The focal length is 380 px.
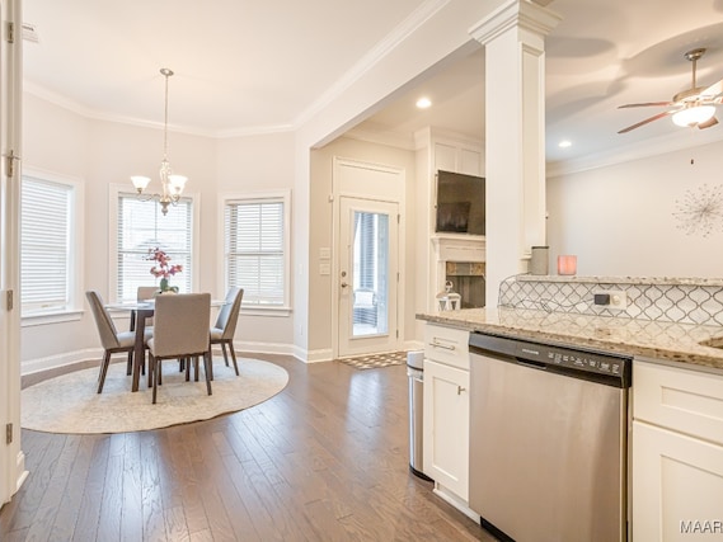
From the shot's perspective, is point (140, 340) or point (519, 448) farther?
point (140, 340)

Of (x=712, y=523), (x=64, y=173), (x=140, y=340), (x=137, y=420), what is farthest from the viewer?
(x=64, y=173)

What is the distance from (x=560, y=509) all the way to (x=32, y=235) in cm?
526

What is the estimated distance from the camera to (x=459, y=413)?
181 cm

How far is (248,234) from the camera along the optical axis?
535cm

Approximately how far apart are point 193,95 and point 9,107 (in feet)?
8.71

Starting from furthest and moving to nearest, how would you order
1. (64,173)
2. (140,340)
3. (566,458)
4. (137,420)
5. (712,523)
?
(64,173), (140,340), (137,420), (566,458), (712,523)

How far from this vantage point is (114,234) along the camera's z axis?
4.80m

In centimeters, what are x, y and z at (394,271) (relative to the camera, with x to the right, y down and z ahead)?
(45, 0, 531)

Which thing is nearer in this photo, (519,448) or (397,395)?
(519,448)

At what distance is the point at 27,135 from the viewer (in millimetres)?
4011

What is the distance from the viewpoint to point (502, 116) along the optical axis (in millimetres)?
2229

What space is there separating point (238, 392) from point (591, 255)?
19.6ft

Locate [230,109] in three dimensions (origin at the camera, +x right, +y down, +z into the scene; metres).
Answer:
(-1.60, -1.97, 4.66)

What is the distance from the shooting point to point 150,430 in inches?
105

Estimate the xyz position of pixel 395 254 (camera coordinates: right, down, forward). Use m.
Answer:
(0.47, -0.23, 5.33)

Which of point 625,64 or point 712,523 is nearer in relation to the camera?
point 712,523

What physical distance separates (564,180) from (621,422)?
6740 millimetres

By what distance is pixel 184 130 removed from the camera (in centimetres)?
517

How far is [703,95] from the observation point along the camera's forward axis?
135 inches

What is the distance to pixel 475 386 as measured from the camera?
1.68m

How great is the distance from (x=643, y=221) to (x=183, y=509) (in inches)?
266

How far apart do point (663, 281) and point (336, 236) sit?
12.3 feet
